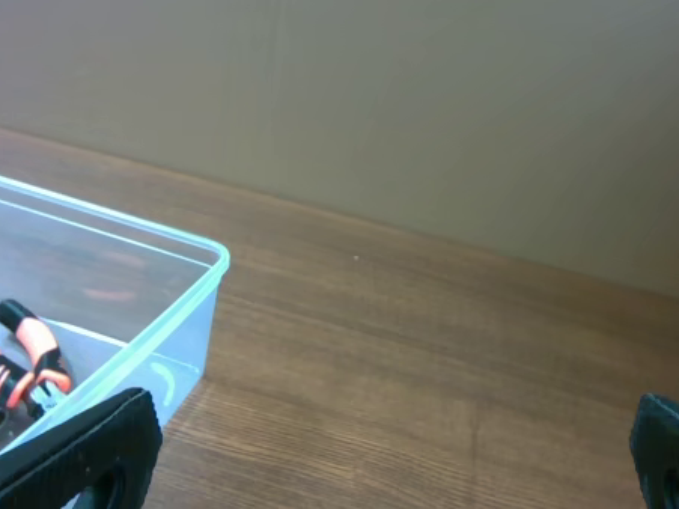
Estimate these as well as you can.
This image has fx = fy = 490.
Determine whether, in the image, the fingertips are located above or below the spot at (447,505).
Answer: The fingertips appear above the spot at (447,505) in the image.
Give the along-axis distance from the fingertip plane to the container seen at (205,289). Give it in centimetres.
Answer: Roughly 15.8 centimetres.
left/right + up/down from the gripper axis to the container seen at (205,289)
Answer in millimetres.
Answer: Go 104 millimetres left and 66 millimetres down.
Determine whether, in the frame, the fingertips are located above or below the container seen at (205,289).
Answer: The fingertips appear below the container seen at (205,289) in the frame.
